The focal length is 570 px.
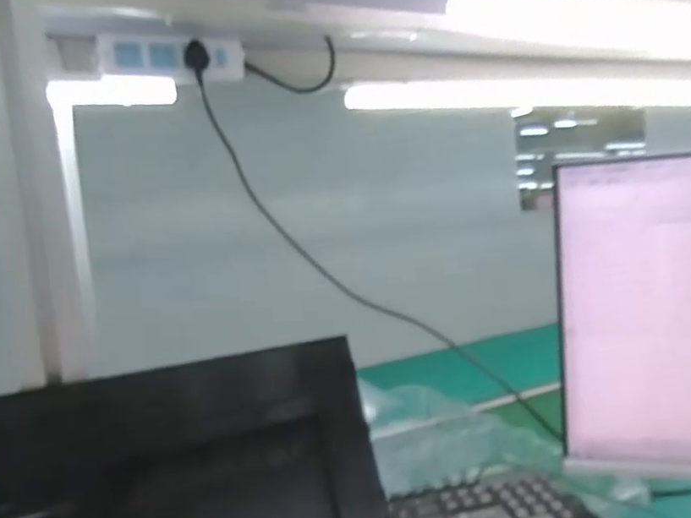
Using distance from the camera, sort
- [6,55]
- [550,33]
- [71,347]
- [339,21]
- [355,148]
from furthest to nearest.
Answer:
[355,148] → [550,33] → [339,21] → [71,347] → [6,55]

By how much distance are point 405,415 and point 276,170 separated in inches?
20.37

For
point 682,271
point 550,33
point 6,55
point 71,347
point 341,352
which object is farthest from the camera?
point 550,33

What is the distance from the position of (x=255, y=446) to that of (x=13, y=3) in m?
0.324

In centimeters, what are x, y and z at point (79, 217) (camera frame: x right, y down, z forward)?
(-36.5, -5.7, 80.2)

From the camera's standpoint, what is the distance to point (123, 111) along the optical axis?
2.618 ft

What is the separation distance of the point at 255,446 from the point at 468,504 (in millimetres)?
273

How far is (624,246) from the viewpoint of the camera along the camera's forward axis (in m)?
0.537

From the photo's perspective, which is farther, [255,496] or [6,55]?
[255,496]

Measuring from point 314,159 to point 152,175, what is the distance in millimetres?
415

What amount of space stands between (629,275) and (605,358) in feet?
0.286

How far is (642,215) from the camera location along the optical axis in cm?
52.8

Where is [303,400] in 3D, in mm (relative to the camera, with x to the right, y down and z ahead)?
(-31, 106, 428)

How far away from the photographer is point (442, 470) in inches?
31.87

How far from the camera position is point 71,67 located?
767 mm

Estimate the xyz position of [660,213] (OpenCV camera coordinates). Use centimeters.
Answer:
(29.8, -4.3, 52.4)

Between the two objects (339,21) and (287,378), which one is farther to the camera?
(339,21)

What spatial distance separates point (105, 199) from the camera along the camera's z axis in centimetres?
79.1

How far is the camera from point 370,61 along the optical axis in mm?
916

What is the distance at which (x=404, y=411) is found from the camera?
103.7 centimetres

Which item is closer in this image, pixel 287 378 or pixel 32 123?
pixel 32 123

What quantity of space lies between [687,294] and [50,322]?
54.5cm

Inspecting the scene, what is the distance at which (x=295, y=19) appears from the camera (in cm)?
72.0
